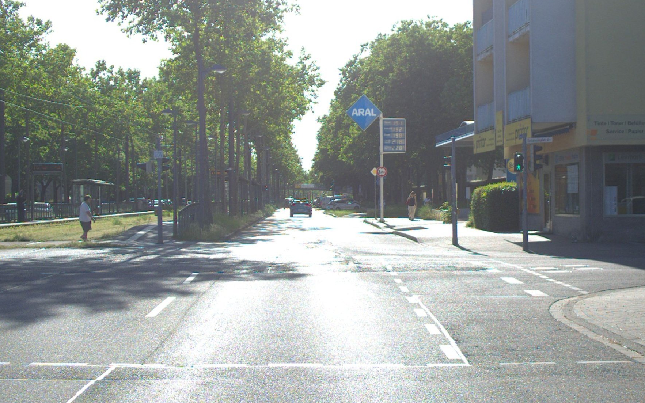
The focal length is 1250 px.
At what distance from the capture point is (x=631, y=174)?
155 feet

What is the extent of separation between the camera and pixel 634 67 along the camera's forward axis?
3886 centimetres

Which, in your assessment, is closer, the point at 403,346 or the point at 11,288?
the point at 403,346

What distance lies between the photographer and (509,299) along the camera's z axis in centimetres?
1813

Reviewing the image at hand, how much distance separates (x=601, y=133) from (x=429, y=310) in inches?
939

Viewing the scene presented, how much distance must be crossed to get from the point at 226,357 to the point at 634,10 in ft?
98.6

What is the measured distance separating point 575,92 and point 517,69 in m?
4.26

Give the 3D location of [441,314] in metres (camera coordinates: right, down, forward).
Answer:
(1.51, 1.42, 15.87)

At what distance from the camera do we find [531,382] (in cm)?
1014

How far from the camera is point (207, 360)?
11.5 metres

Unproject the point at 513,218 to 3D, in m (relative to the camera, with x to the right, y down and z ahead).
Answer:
(7.57, 0.67, 49.65)

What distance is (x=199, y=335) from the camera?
1357cm

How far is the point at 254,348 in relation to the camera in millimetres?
12440

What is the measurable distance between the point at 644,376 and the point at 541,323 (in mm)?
4202

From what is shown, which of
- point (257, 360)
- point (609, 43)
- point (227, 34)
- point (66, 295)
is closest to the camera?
point (257, 360)

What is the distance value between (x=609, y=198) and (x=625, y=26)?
5.41 metres

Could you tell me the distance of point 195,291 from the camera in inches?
771

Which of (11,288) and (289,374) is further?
(11,288)

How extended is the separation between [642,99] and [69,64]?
43030mm

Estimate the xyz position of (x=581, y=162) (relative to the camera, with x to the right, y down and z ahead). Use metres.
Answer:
(9.77, -1.45, 47.20)

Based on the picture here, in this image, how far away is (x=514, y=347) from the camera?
40.7 feet

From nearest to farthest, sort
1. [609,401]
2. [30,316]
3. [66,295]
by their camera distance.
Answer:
[609,401] → [30,316] → [66,295]
